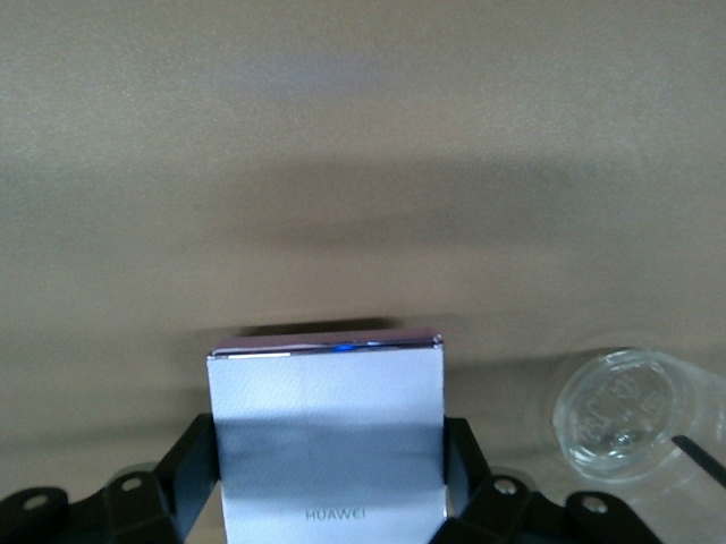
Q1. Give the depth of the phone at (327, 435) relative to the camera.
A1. About 13.7 cm.

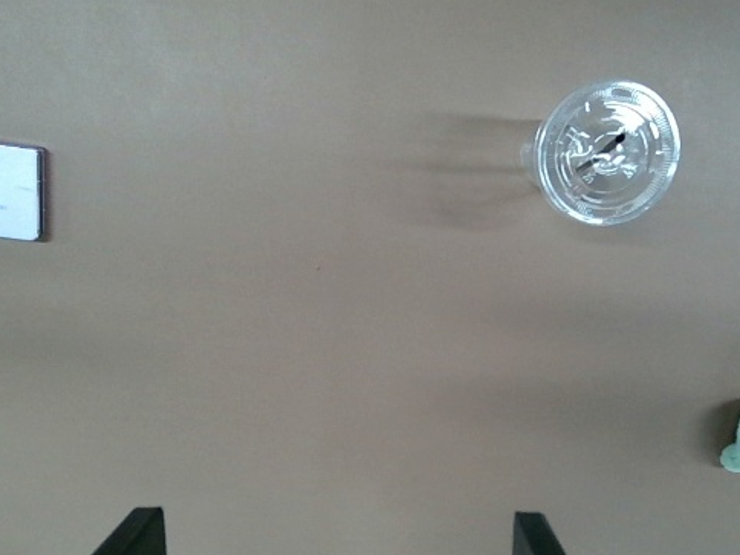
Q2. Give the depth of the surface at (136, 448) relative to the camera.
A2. About 61.2 cm.

